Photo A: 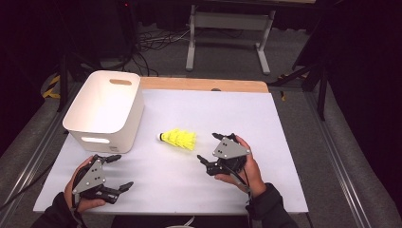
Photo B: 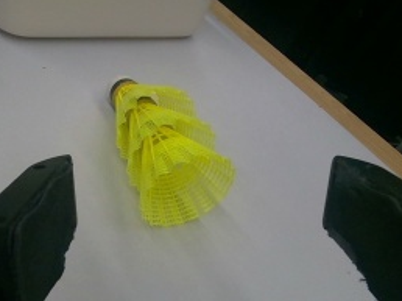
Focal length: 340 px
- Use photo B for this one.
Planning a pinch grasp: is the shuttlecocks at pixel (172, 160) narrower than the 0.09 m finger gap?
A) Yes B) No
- A
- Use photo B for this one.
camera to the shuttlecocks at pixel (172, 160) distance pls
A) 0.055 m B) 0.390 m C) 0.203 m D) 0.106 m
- C
